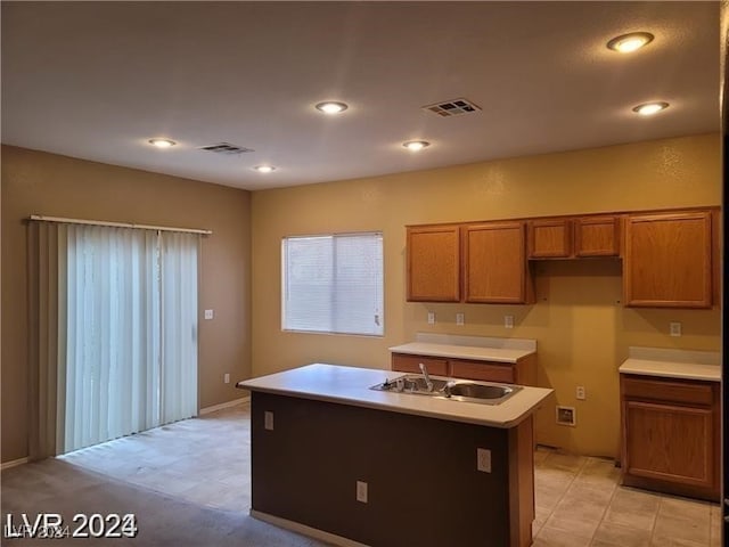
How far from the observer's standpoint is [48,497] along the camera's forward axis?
3.57m

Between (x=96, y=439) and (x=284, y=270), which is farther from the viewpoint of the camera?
(x=284, y=270)

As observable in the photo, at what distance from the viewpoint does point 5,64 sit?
2523 millimetres

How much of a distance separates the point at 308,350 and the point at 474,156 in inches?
115

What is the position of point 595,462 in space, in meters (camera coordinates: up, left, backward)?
(-1.56, -1.90, -4.25)

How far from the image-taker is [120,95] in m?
2.99

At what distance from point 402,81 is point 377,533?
248 cm

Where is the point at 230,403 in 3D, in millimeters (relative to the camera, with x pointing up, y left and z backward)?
(-1554, 1595, -6137)

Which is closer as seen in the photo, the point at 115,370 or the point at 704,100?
the point at 704,100

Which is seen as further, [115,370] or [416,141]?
[115,370]

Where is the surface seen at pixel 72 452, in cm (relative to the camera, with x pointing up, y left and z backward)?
(-155, 253, -446)

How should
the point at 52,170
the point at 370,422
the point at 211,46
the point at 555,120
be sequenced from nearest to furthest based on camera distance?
the point at 211,46
the point at 370,422
the point at 555,120
the point at 52,170

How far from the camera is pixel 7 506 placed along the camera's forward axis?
11.3 ft

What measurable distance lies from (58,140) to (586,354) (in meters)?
4.59

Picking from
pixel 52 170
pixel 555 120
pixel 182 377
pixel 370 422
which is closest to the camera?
pixel 370 422

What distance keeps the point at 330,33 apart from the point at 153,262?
12.0 ft

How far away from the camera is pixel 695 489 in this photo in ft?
11.5

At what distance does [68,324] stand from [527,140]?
4131 mm

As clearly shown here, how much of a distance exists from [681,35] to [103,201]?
4.60 meters

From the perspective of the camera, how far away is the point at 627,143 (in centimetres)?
412

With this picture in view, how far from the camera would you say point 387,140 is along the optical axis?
4.03 meters

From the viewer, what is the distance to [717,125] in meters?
3.65

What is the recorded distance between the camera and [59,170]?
4.47 metres
